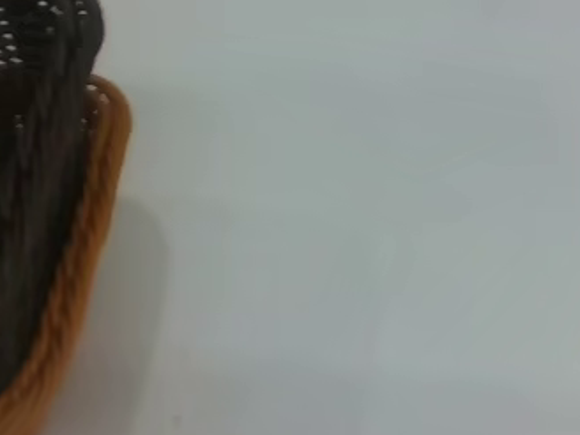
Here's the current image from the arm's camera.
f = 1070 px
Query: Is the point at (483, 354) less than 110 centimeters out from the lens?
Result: yes
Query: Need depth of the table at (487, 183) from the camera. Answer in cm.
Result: 53.4 centimeters or so.
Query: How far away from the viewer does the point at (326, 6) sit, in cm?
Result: Somewhere near 61.9 centimeters.
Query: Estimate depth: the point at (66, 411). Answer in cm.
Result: Looks like 45.1 centimeters.
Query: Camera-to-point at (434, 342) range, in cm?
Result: Roughly 47.5 centimeters.
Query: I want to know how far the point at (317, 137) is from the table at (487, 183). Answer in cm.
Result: 9.0 centimeters or so.
